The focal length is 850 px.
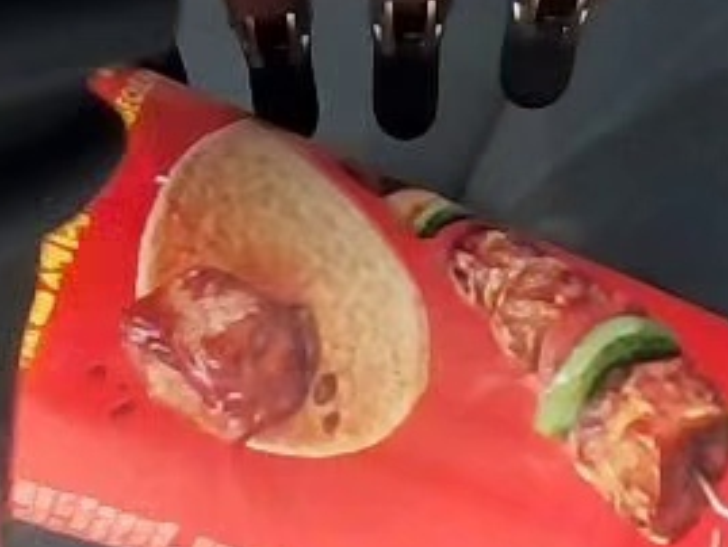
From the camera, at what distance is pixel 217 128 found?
11.0 cm

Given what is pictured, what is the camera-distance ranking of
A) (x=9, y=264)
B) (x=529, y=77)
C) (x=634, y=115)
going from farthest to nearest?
(x=634, y=115) → (x=529, y=77) → (x=9, y=264)

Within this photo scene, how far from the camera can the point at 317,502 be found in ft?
0.35

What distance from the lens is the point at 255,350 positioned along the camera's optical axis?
10.2 cm

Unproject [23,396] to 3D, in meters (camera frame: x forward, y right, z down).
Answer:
(0.095, -0.038, 0.014)

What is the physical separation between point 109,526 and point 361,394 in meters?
0.03

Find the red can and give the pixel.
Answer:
[437, 415]

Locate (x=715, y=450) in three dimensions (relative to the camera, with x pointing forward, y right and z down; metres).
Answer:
(0.120, 0.048, 0.024)

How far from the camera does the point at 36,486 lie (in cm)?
9.9

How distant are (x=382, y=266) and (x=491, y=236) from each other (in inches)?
0.79

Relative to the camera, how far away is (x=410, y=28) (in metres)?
0.16

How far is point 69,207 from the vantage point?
0.06 metres

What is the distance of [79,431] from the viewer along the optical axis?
3.82 inches

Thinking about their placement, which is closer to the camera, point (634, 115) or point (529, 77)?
point (529, 77)

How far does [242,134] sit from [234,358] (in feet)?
0.10

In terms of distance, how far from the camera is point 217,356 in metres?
0.10

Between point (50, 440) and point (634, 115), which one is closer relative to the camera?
point (50, 440)
